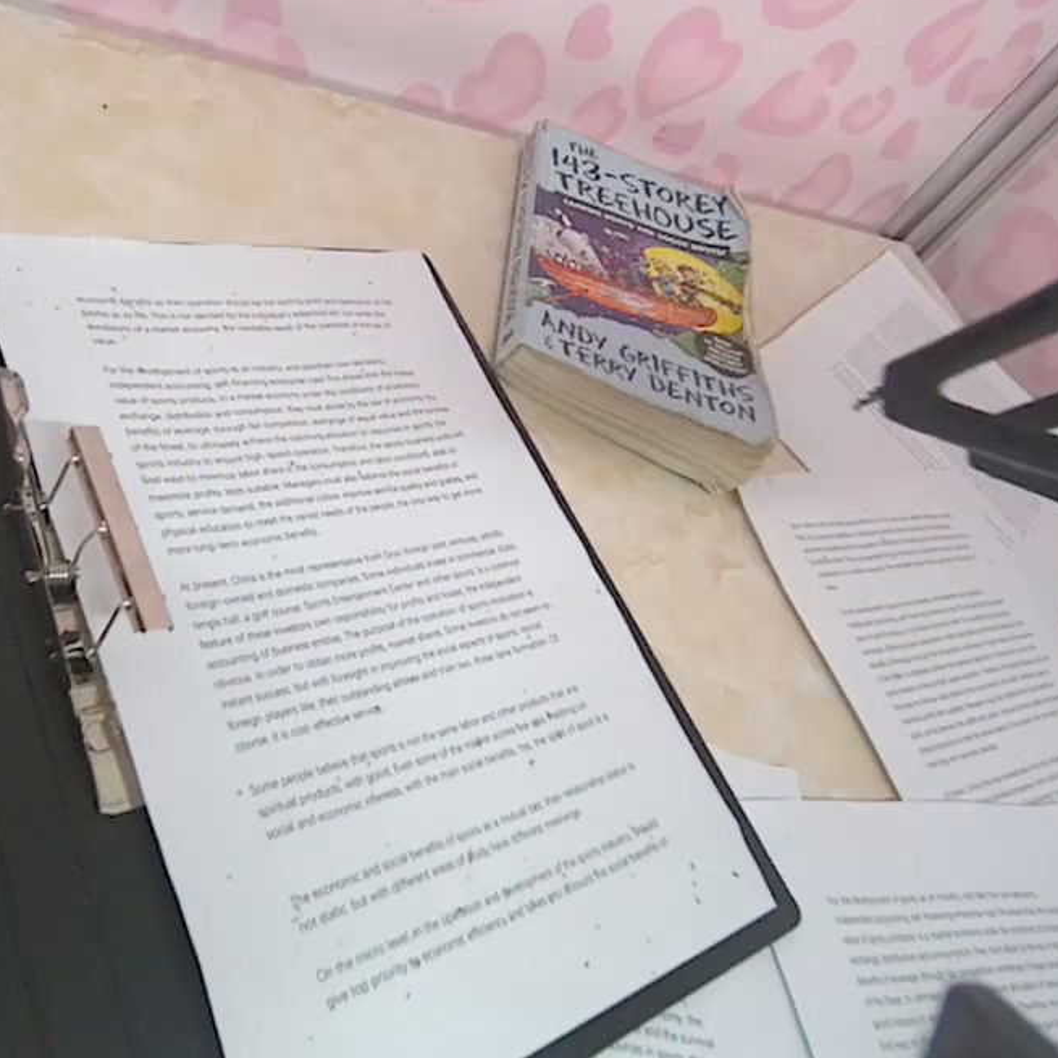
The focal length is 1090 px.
Estimate the camera's range to the sheet at pixel (449, 834). No need to be exact. Don't use digits. Three hundred thirty-seven millimetres
longest dimension the sheet at pixel (449, 834)
No need to be exact. Don't use digits. Two hundred ninety-five millimetres
